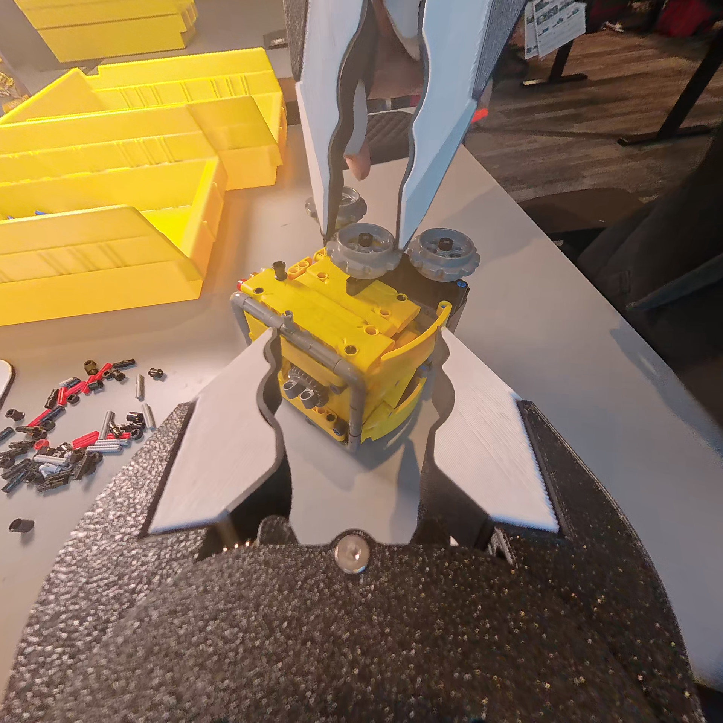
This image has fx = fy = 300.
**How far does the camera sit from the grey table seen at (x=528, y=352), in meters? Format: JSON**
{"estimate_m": 0.246}

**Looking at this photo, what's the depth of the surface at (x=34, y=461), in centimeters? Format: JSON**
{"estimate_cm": 21.2}

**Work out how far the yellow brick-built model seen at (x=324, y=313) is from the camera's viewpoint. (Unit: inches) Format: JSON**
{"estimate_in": 6.1}

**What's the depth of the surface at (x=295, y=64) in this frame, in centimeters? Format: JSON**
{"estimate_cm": 13.2}

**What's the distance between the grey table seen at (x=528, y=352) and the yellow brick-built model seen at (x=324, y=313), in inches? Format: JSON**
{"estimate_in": 7.1}

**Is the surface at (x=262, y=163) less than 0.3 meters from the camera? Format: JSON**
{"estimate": false}

